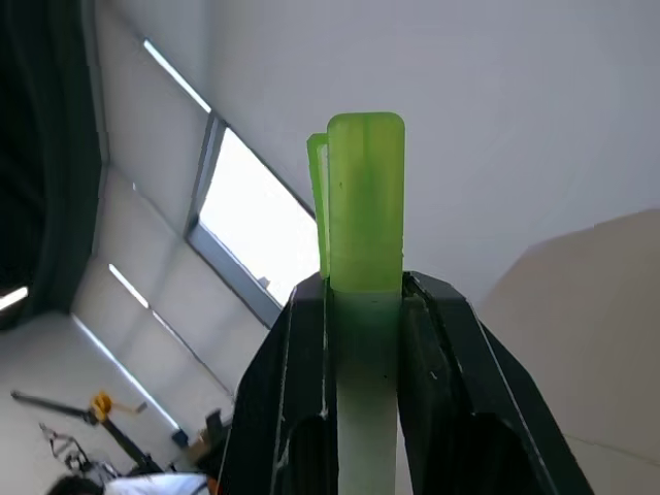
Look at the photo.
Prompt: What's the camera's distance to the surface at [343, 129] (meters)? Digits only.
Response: 0.074

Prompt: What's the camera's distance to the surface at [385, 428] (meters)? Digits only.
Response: 0.090

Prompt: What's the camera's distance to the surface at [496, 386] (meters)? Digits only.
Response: 0.061

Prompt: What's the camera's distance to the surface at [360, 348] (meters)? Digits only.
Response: 0.083

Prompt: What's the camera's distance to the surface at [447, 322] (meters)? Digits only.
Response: 0.073

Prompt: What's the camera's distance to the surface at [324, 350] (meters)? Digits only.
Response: 0.068

